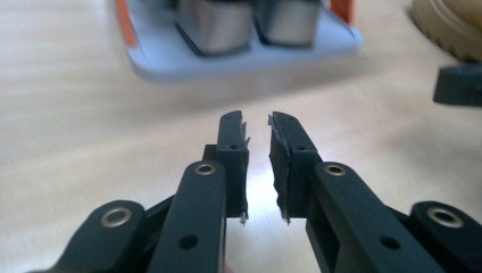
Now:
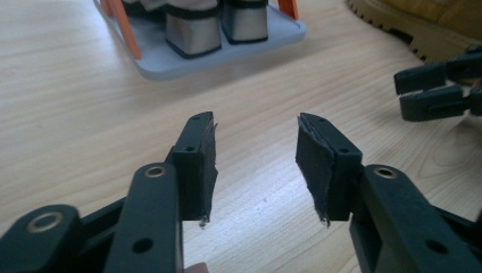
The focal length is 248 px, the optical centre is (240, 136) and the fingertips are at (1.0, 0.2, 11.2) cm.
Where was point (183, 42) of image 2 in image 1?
[199, 32]
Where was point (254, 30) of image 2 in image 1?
[296, 30]
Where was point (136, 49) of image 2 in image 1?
[131, 31]
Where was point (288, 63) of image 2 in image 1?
[333, 83]
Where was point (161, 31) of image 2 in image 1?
[172, 11]
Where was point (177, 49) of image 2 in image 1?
[189, 41]
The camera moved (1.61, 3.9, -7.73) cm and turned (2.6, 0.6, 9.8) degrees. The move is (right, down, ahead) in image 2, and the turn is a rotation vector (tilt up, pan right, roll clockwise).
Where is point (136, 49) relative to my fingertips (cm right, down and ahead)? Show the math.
In image 1: (131, 31)
Lens distortion: small
Corrected for the turn = (131, 31) rotated by (-2.6, -0.6, -9.8) degrees = (115, 63)
Disparity in x = 115 - 136 = -21 px
Pixels from centre = 115 - 240 = -125 px
Depth = (focal length * move right - pixels from centre * move ahead) / disparity = (248 * 1.61 - (-125) * (-7.73)) / (-21) = (399.28 - 966.25) / (-21) = -566.97 / (-21) = 27.0 cm
Right of the camera = (x - centre x) * depth / focal length = (136 - 240) * 27.0 / 248 = -11.3 cm
Down from the camera = (y - centre y) * depth / focal length = (49 - 136) * 27.0 / 248 = -9.5 cm
Offset = (right, down, depth) - fingertips = (-11.3, -9.5, 27.0) - (1.0, 0.2, 11.2) = (-12.3, -9.7, 15.8) cm
Between the fingers? no
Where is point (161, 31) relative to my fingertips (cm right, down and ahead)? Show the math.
In image 1: (172, 11)
Lens distortion: small
Corrected for the turn = (172, 11) rotated by (-2.6, -0.6, -9.8) degrees = (152, 38)
Disparity in x = 152 - 161 = -9 px, too small to triangulate
Estimated depth: about 31.4 cm
Right of the camera: about -10.1 cm
Down from the camera: about -13.5 cm
Offset = (right, down, depth) - fingertips = (-10.1, -13.5, 31.4) - (1.0, 0.2, 11.2) = (-11.1, -13.7, 20.2) cm
Between the fingers? no
